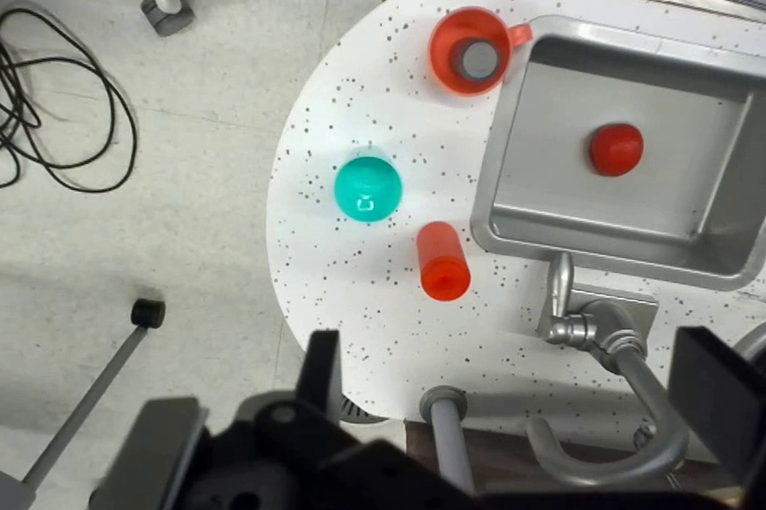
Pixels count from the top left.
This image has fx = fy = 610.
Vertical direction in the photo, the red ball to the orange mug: up.
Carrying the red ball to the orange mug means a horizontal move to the left in the frame.
